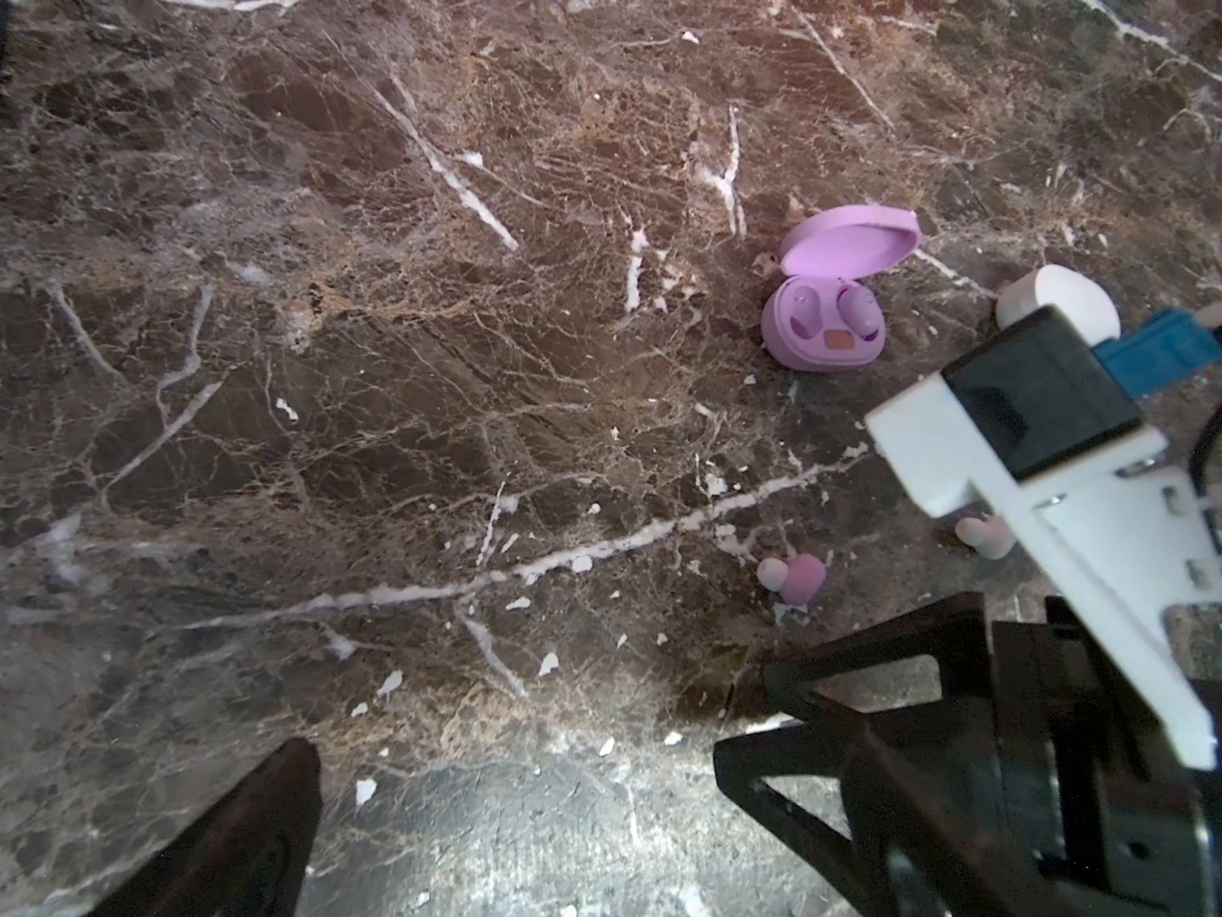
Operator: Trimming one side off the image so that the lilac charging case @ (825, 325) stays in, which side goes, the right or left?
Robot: left
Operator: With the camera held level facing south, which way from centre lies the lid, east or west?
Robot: west
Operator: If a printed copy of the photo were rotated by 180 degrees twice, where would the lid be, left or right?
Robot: right
